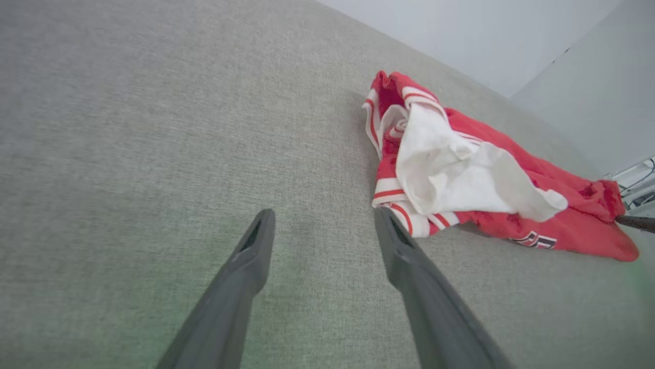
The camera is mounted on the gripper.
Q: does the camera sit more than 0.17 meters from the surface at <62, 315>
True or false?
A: False
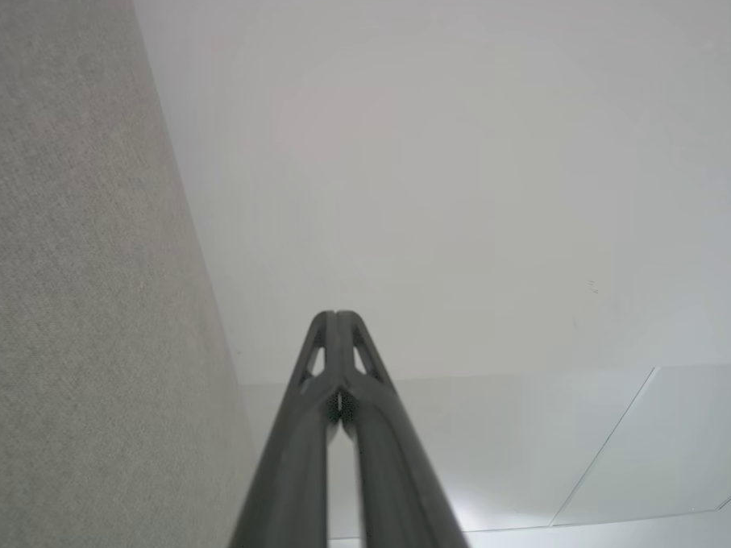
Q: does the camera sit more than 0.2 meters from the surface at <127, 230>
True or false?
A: True
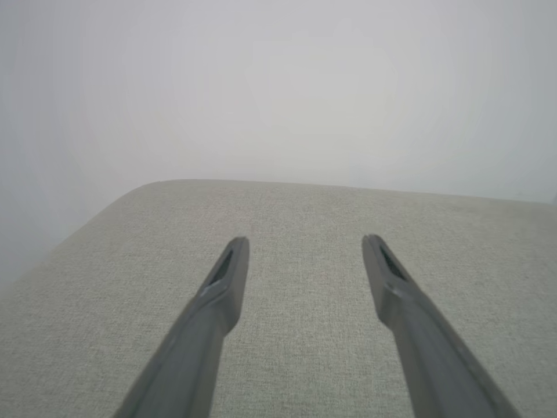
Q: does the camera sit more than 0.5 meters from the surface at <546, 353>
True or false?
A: False
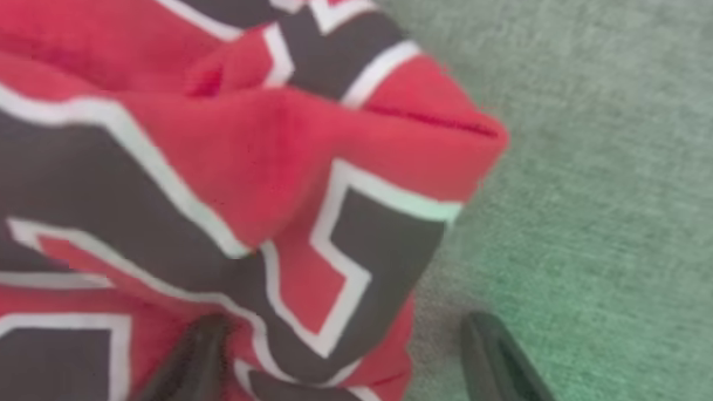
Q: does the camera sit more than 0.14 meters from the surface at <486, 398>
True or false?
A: False
